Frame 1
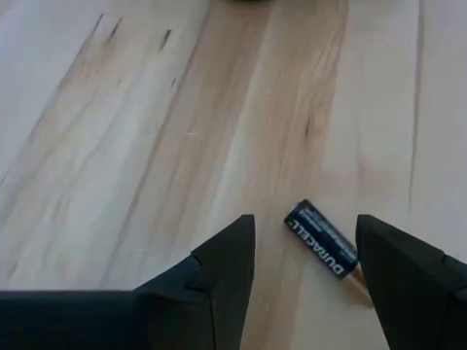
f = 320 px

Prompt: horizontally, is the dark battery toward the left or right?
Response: right

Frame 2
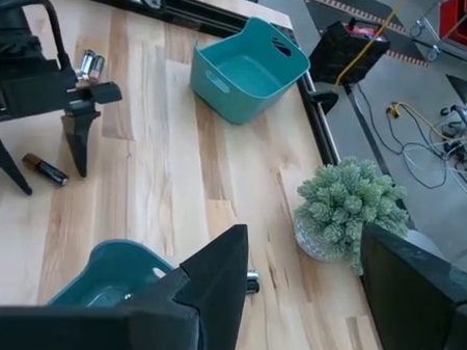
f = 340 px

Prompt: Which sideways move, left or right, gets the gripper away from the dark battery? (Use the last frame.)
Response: right

